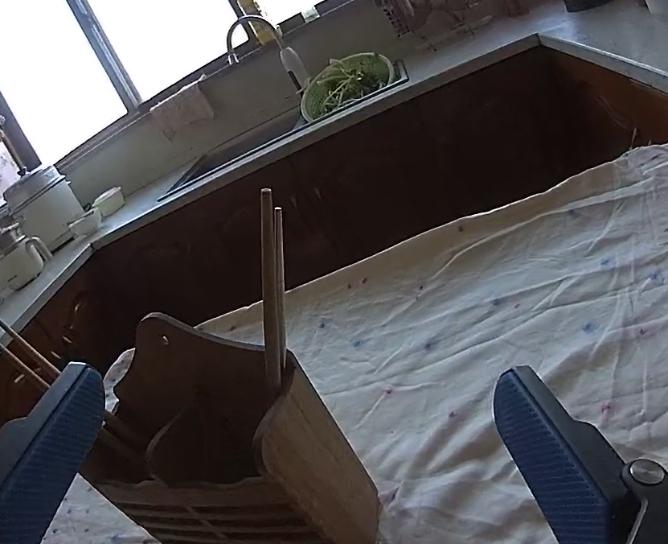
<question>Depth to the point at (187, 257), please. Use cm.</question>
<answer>Around 141.3 cm.</answer>
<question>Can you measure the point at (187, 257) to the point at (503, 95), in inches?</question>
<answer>That's roughly 38.5 in.</answer>
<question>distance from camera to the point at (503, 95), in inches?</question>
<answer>43.2 in, roughly.</answer>
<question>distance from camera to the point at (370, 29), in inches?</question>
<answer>The point at (370, 29) sits about 59.5 in away.</answer>
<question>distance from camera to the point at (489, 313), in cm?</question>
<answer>Somewhere near 42.1 cm.</answer>
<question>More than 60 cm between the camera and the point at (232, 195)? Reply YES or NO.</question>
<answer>YES</answer>
